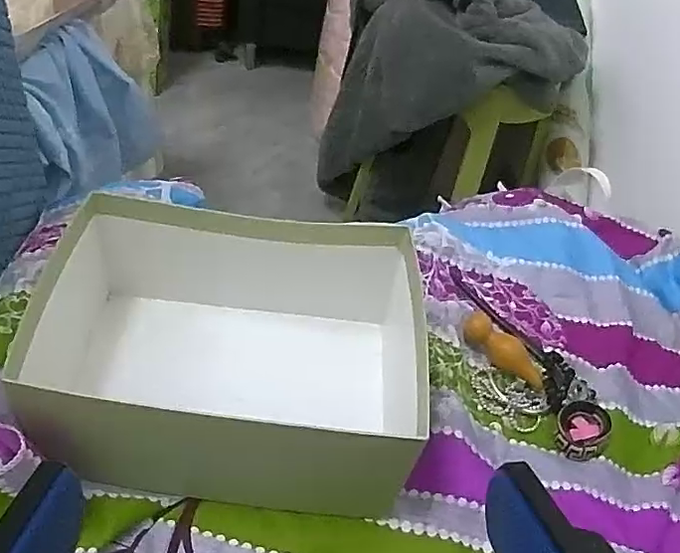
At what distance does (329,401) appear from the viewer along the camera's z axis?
457mm

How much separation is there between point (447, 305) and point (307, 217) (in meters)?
0.82

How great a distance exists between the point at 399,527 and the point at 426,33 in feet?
2.53

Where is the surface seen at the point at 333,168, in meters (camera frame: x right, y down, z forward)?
(-0.011, -0.216, 1.215)

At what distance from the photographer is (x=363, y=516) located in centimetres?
38.6

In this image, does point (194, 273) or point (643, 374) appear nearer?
point (194, 273)

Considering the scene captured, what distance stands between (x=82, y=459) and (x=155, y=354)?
0.13 meters

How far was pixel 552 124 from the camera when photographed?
1066 millimetres

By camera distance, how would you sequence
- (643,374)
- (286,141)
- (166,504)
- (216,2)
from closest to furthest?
1. (166,504)
2. (643,374)
3. (286,141)
4. (216,2)

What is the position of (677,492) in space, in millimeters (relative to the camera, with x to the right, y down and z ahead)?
(291, 178, 441)

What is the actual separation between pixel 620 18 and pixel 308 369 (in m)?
0.92

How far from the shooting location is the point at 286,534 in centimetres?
37.0

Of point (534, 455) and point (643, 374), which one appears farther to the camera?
point (643, 374)

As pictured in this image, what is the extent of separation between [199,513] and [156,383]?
115 millimetres

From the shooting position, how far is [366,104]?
1.06 m

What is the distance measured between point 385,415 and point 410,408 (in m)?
0.09

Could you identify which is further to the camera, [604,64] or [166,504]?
[604,64]

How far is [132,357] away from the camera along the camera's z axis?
0.46 metres

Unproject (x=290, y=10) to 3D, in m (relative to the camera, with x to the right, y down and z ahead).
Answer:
(-0.129, -0.765, 1.642)

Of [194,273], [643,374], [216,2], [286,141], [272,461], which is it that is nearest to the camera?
[272,461]

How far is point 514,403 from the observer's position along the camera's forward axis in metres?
0.48

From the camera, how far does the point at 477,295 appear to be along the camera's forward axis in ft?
1.84

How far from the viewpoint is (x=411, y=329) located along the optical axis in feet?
1.31
